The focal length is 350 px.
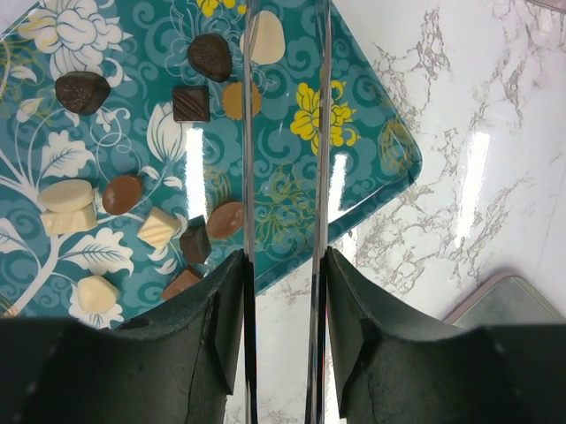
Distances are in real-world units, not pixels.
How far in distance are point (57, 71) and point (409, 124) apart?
275 millimetres

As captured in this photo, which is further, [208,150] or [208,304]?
[208,150]

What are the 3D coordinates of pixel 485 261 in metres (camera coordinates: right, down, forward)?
(0.196, 0.048, 0.342)

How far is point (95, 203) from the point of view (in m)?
0.281

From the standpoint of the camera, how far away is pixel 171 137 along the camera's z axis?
0.271m

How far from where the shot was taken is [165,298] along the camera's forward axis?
0.296m

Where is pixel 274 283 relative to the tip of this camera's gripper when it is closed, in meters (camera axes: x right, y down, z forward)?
(-0.010, 0.044, 0.157)

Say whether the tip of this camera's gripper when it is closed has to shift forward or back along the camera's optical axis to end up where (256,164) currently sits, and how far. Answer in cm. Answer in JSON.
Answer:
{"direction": "forward", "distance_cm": 13.5}

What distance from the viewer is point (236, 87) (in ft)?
0.815

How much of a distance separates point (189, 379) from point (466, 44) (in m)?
0.316

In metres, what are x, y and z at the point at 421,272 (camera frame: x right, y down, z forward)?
(0.131, 0.058, 0.339)

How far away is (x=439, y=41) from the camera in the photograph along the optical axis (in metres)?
0.274

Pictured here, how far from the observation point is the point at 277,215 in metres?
0.300

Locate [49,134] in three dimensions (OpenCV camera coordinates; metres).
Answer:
(-0.182, -0.060, 0.262)

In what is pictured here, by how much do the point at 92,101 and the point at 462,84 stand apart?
290mm

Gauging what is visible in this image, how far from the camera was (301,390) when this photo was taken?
370mm

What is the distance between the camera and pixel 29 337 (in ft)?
0.111

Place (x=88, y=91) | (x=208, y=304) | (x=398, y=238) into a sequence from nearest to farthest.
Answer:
(x=208, y=304) → (x=88, y=91) → (x=398, y=238)

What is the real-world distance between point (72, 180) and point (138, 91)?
8.7 centimetres

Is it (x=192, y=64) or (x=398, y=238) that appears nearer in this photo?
(x=192, y=64)

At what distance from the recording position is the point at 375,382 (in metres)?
0.064

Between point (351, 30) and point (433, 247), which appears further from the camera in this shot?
point (433, 247)

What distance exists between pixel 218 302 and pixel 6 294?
31.3 cm

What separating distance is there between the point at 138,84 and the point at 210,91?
0.053 m

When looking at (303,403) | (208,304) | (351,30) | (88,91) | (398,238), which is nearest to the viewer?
(208,304)

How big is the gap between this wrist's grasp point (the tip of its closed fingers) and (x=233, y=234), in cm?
15.9

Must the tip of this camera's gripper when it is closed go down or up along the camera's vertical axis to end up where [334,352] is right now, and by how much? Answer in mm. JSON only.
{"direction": "down", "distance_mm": 27}
